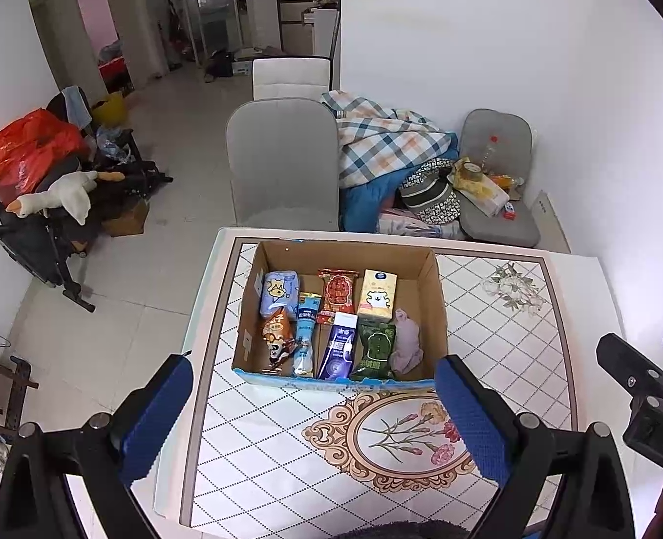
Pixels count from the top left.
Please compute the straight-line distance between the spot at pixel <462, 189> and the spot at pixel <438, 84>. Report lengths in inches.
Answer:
18.4
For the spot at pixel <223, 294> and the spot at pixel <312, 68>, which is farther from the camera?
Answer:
spot at pixel <312, 68>
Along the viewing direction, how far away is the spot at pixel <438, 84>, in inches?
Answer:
40.7
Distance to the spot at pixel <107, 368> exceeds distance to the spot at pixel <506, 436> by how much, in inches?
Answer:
42.1
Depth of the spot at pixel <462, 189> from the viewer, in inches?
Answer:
46.7
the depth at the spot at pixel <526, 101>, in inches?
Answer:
38.3
